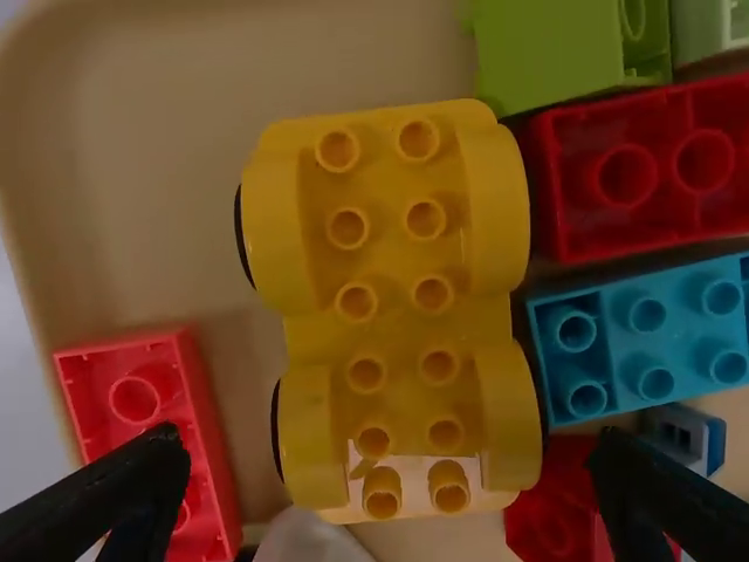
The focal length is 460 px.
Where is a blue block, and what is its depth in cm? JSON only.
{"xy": [648, 340], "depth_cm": 10.5}
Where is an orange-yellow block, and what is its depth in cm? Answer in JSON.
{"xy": [386, 219], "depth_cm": 9.6}
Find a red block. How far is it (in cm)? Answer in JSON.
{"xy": [636, 172], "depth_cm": 9.7}
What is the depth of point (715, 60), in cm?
9.5
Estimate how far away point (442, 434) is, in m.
0.102
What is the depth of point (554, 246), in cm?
10.1
